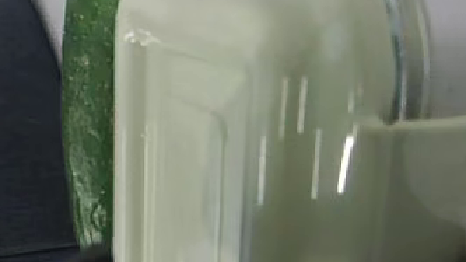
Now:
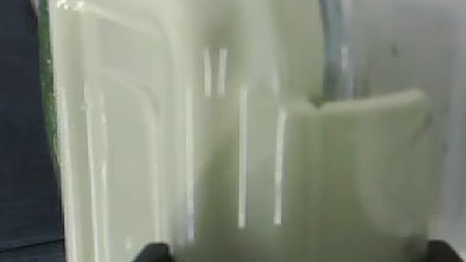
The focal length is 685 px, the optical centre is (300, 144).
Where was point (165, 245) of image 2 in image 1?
moved
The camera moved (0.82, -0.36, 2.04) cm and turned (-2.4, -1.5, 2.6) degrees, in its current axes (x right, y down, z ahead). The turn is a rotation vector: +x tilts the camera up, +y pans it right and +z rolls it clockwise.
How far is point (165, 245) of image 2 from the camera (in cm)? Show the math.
Same point in image 1: it moved, so can't triangulate
Estimated depth ~ 11.5 cm
